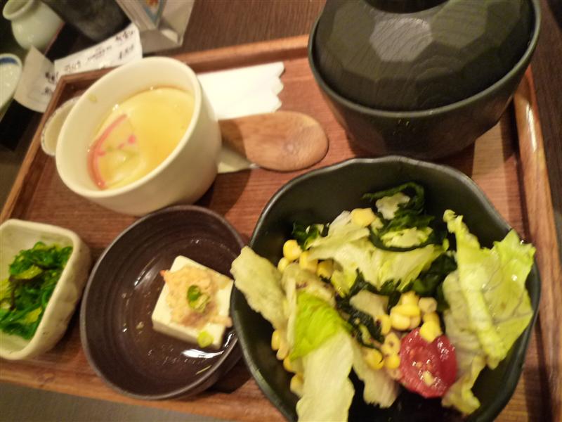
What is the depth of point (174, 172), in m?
0.228
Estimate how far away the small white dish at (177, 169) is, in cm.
25.6
